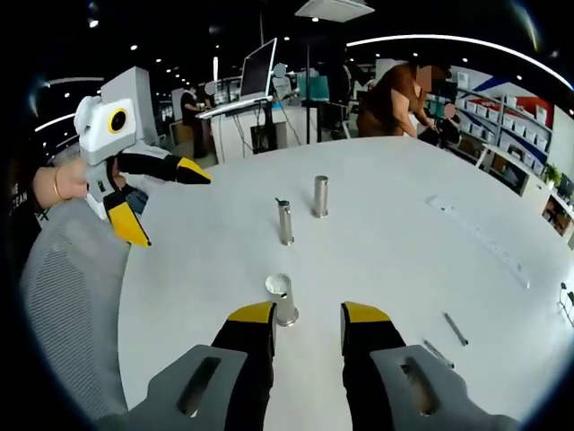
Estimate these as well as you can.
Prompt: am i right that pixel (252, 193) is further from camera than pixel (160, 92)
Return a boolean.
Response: false

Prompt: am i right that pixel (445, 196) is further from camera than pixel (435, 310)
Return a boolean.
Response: true

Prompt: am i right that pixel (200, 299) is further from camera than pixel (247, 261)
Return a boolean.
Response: false

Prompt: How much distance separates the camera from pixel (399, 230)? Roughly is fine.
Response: 26 cm

